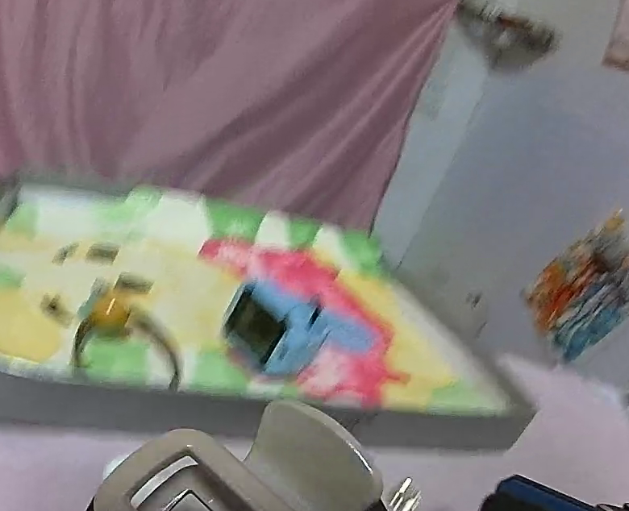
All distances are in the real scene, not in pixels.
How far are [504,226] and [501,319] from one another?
27.3cm

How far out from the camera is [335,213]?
152.5 centimetres

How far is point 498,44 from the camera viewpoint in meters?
1.503

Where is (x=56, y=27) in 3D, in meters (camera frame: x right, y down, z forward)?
(-0.603, -0.623, 1.050)

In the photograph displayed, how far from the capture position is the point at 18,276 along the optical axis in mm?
251

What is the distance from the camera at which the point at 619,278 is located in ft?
3.317

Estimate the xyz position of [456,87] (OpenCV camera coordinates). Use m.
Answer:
(0.466, -0.565, 1.520)

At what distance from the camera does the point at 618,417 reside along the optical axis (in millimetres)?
512

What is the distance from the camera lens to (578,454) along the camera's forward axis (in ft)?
1.213

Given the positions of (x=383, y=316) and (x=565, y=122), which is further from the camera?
(x=565, y=122)

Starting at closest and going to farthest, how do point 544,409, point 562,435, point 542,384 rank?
1. point 562,435
2. point 544,409
3. point 542,384

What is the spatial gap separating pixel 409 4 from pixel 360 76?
284 mm

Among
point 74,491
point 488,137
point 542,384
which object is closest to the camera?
point 74,491

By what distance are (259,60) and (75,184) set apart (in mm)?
1019

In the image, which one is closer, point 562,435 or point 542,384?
point 562,435

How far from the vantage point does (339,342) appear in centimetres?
33.8

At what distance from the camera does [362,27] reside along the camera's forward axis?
4.272 feet

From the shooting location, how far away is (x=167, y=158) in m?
1.293

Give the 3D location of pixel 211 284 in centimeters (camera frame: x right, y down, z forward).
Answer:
(-7.2, 2.0, 34.4)

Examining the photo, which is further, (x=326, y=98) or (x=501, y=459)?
(x=326, y=98)

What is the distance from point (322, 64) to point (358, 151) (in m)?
0.287

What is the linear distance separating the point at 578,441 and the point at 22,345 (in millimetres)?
448

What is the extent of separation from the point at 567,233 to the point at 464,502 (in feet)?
3.676
